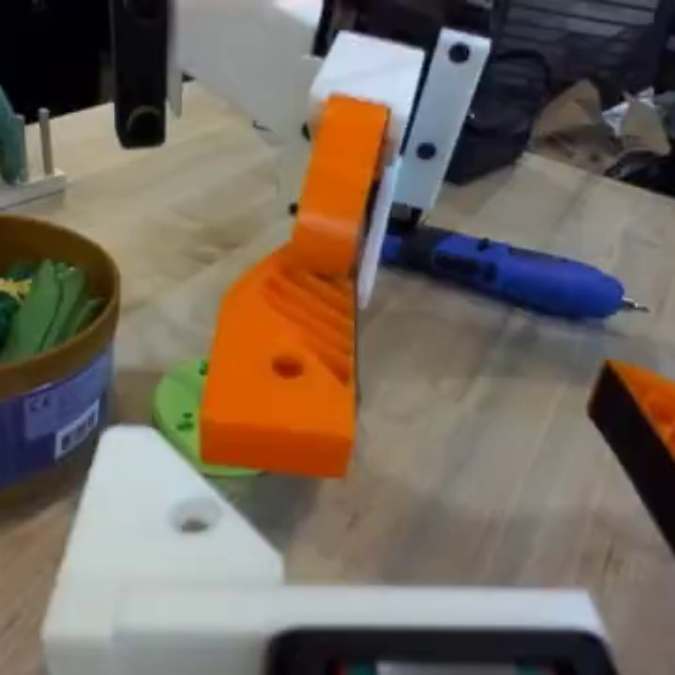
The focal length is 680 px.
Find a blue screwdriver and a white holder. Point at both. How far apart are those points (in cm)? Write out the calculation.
Blue screwdriver: at (542, 282), depth: about 55.3 cm
White holder: at (38, 186), depth: about 60.1 cm
Offset across the image: about 43.4 cm
Depth offset = 60.1 - 55.3 = 4.8 cm
Straight-line distance = sqrt(offset across the image^2 + depth offset^2) = sqrt(43.4^2 + 4.8^2) = 43.7 cm
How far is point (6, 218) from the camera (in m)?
0.373
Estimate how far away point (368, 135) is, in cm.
20.4
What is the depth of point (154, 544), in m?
0.106
